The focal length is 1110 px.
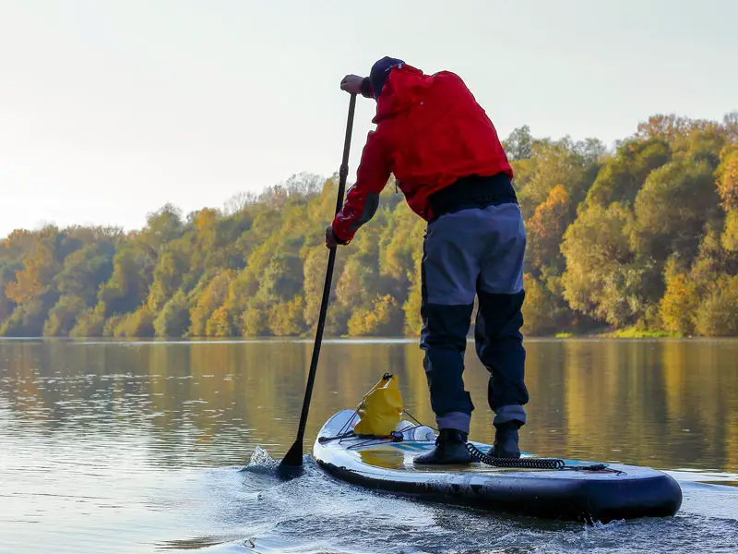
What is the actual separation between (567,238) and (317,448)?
57.9 metres

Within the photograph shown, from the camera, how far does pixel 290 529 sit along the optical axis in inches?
194

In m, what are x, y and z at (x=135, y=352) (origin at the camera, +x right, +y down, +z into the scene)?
(-8.39, 2.70, 39.78)

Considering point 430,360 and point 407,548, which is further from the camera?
point 430,360

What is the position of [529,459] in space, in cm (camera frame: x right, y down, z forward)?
(78, 88, 536)

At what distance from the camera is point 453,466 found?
579cm

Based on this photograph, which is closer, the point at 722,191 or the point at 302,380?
the point at 302,380

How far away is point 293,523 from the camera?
5066mm

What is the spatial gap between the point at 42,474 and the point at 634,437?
4759mm

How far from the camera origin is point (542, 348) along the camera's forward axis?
3694 centimetres

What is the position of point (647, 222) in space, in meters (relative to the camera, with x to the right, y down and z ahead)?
(14.94, -2.90, 59.53)

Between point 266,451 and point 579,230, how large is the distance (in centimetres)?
5524

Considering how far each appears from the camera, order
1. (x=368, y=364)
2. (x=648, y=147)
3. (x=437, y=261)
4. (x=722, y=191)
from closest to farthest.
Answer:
(x=437, y=261) < (x=368, y=364) < (x=722, y=191) < (x=648, y=147)

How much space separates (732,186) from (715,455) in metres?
52.1

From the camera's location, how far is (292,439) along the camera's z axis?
9258 mm

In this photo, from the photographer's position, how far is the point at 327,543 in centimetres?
462

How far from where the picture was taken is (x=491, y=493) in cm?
513

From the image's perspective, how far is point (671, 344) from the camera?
39094 millimetres

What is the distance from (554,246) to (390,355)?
45358mm

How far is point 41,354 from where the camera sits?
1485 inches

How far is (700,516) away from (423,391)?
33.7 feet

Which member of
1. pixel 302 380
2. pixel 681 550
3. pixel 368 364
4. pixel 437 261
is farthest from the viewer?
pixel 368 364
